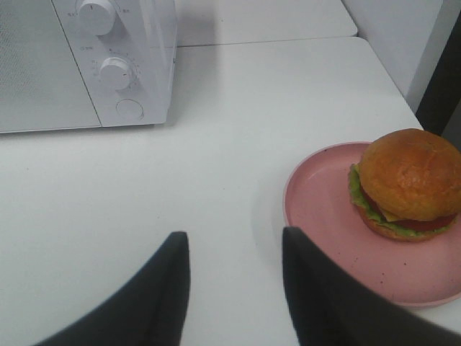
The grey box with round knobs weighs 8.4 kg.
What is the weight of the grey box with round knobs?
8.4 kg
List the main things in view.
burger, pink plate, white surface, grey box with knobs, gripper fingers
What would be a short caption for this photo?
Gripper approaching a burger
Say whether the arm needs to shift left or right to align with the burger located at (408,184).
right
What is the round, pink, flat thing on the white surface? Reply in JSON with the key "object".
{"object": "plate"}
